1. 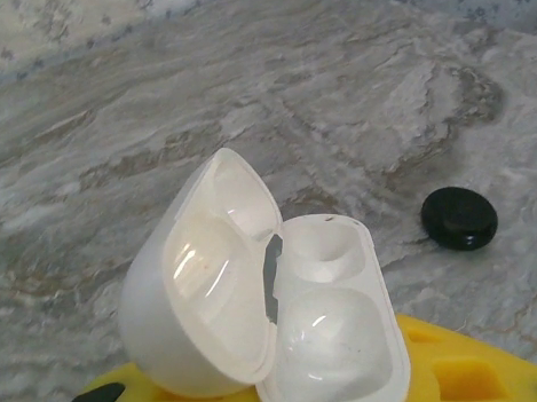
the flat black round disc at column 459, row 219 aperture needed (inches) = 1.9
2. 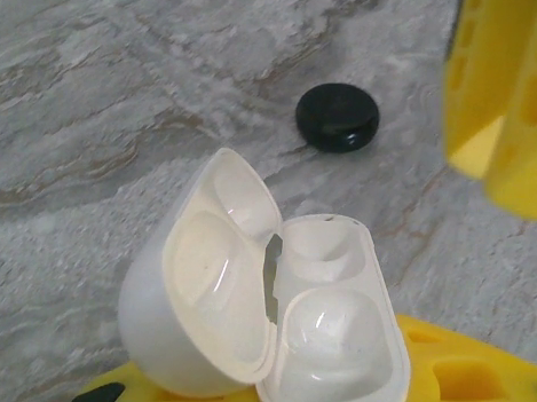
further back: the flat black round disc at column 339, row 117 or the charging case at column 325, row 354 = flat black round disc
